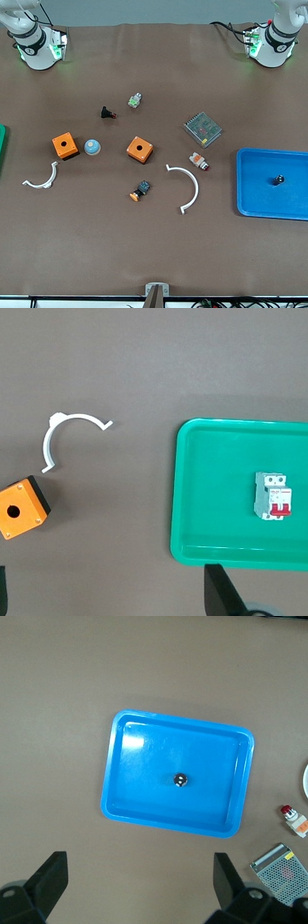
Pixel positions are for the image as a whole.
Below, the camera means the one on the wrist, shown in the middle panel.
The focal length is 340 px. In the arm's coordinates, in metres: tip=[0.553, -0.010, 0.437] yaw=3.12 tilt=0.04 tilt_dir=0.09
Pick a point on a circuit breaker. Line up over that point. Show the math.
Circuit breaker: at (272, 495)
Going straight down, the gripper lands at: (129, 452)
Offset right in the picture ~ 0.232 m
Offset up in the picture ~ -0.063 m
Picture right, in the arm's axes = (cos(yaw), sin(yaw)) = (cos(3.12), sin(3.12)) = (-1.000, 0.022)
Picture up, in the arm's axes = (-sin(yaw), cos(yaw)) = (-0.022, -1.000)
Move = offset right * picture right + offset up * picture up = 0.232 * (-1.000, 0.022) + (-0.063) * (-0.022, -1.000) = (-0.231, 0.068) m
New position = tip + move = (0.553, -0.010) + (-0.231, 0.068) = (0.322, 0.058) m
Distance to move = sqrt((-0.231)**2 + 0.068**2) = 0.241 m
Lined up before moving (within 0.02 m)? 0.241 >= 0.02, so no
